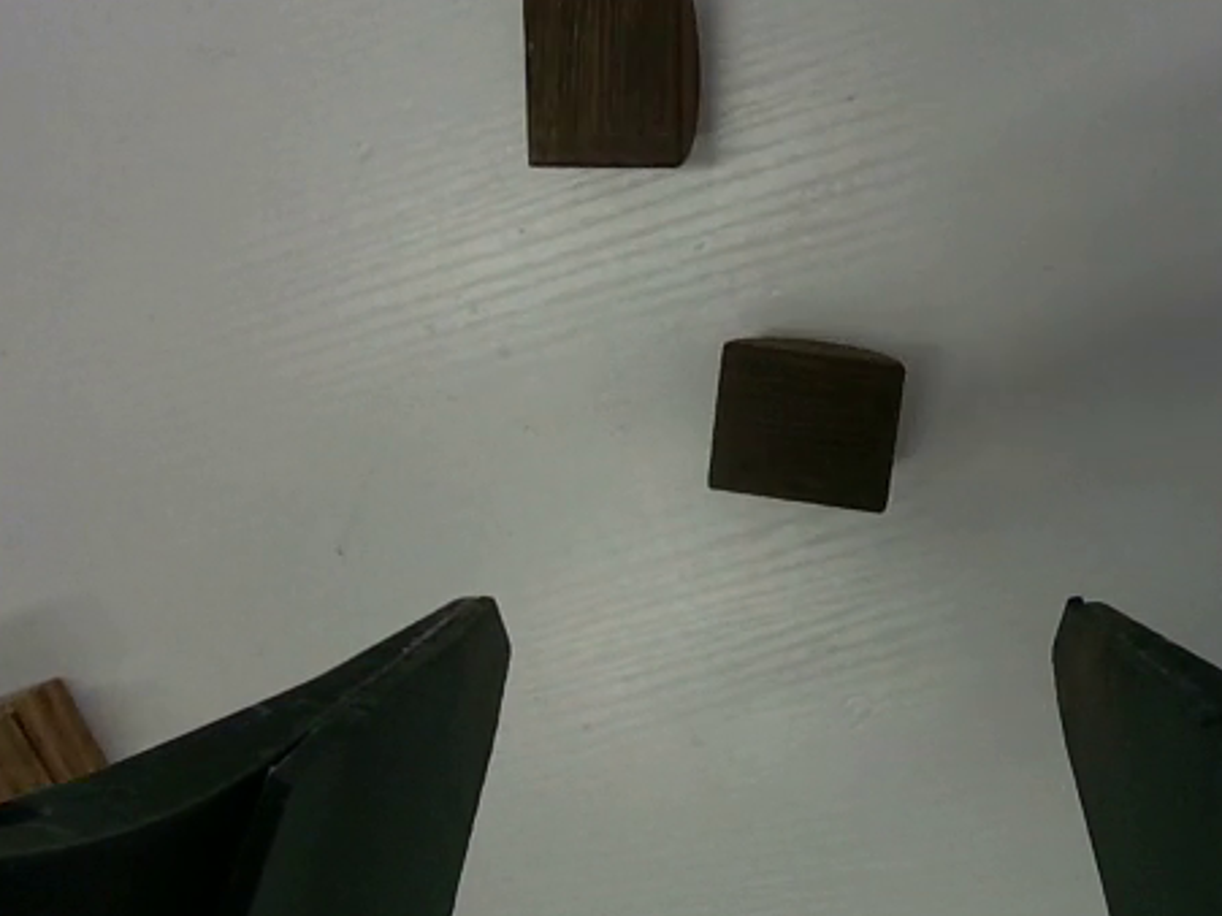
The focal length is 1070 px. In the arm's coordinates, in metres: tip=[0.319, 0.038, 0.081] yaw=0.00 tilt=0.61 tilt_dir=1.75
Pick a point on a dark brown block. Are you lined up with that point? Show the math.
Dark brown block: pixel (611, 31)
Going straight down, the gripper lands at: (820, 500)
Error right in the image: about -0.037 m
Error up in the image: about 0.087 m
Image right, in the arm's axes = (cos(yaw), sin(yaw)) = (cos(0.00), sin(0.00)) = (1.000, 0.000)
Image up, in the arm's axes = (-sin(yaw), cos(yaw)) = (0.000, 1.000)
Move = error right * image right + error up * image up = -0.037 * (1.000, 0.000) + 0.087 * (0.000, 1.000) = (-0.037, 0.087) m
Goal = tip + move = (0.319, 0.038) + (-0.037, 0.087) = (0.282, 0.125) m
Distance to move = sqrt((-0.037)^2 + 0.087^2) = 0.095 m
Lined up (within 0.02 m)? 0.095 >= 0.02, so no
